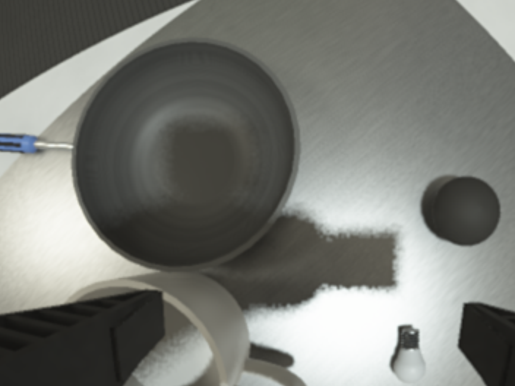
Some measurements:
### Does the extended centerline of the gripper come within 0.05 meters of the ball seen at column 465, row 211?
No

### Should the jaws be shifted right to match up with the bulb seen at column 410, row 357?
Yes

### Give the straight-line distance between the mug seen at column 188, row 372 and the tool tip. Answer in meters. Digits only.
0.156

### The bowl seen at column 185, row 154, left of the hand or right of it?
left

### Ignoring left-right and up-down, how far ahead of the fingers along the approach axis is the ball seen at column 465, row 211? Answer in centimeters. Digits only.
10.0

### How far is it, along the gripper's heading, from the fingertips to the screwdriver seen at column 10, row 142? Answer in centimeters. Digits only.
11.9

